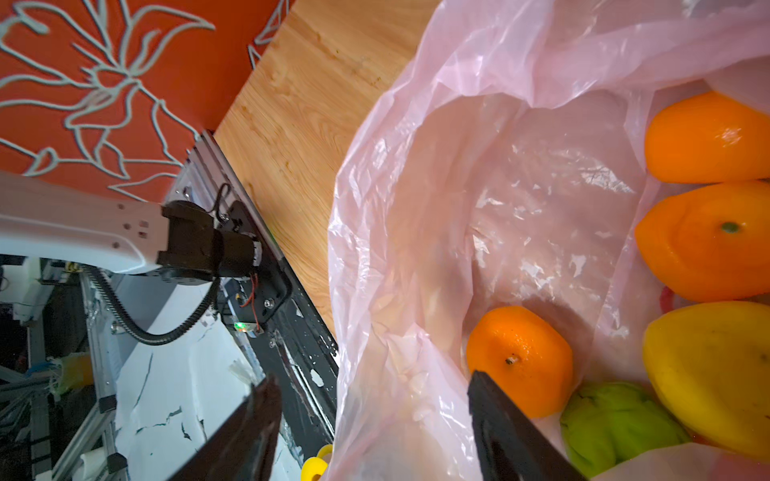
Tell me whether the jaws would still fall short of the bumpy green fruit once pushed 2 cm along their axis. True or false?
True.
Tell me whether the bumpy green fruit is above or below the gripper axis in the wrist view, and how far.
Nudge it 8.9 cm down.
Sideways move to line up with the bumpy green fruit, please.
Probably 15.2 cm right.
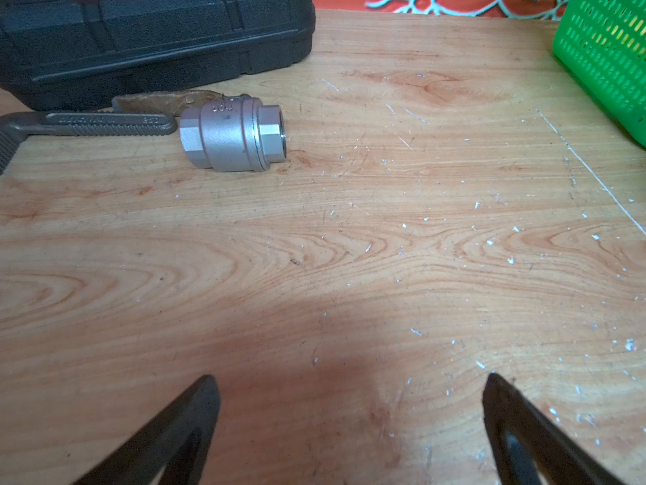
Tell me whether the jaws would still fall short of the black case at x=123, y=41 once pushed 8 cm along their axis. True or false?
True.
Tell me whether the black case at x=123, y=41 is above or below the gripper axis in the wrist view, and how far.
Nudge it 11.7 cm up.
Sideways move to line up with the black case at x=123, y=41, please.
Probably 16.5 cm left.
